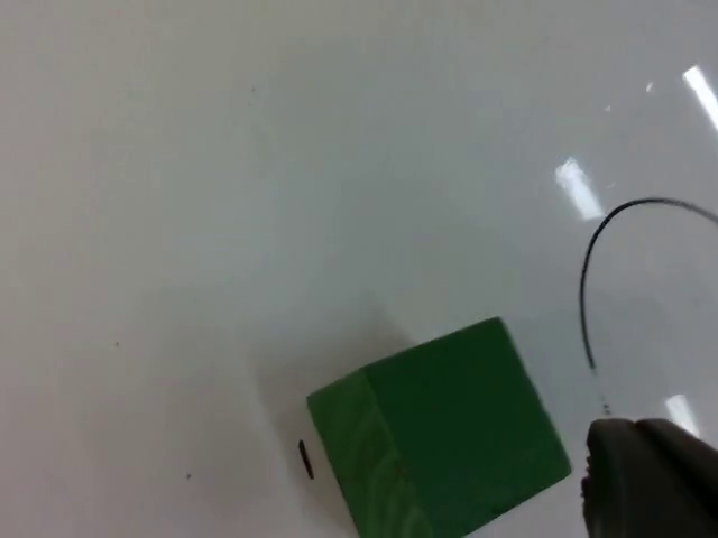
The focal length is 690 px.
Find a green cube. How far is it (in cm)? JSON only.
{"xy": [440, 437], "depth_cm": 17.8}
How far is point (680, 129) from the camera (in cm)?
36.4
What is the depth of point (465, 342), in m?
0.193
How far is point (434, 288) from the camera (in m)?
0.260
